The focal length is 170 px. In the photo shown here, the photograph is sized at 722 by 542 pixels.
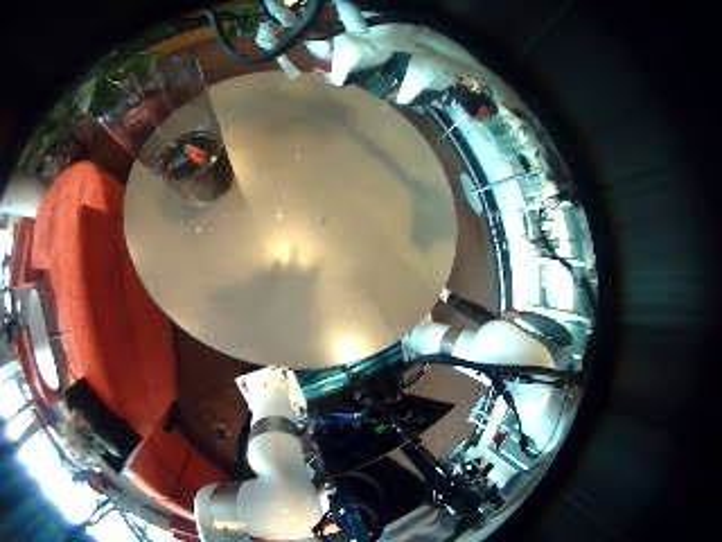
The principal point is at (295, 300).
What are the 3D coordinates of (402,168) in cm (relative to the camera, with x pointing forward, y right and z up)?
(32.0, 28.5, 34.9)

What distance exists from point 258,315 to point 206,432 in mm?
1369

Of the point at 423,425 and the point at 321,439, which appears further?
the point at 321,439

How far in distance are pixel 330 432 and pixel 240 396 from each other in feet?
2.611

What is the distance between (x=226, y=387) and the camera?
3.302 feet

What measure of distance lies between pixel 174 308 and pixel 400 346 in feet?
1.869

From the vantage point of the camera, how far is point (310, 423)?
0.426 meters

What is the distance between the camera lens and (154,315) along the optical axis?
778mm

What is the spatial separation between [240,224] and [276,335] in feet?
0.712

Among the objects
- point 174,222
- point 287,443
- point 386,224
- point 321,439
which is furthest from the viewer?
point 321,439

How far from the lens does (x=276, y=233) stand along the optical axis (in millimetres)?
297

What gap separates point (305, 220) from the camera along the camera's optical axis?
30.1 cm

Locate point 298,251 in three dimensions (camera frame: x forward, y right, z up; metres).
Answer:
(0.305, 0.008, 0.090)

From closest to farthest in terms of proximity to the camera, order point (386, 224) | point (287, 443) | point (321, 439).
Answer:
point (287, 443) < point (386, 224) < point (321, 439)

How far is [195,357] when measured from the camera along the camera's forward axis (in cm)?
97.2

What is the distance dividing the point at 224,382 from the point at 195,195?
1098 mm

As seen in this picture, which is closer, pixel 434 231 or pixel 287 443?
pixel 287 443

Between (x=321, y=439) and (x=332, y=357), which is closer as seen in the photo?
(x=332, y=357)

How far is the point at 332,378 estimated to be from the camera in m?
0.411

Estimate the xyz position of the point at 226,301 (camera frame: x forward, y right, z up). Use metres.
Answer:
(0.296, -0.124, -0.002)

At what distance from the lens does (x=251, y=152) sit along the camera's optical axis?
27.3cm

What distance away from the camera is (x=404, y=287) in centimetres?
34.2

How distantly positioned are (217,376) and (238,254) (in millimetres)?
998
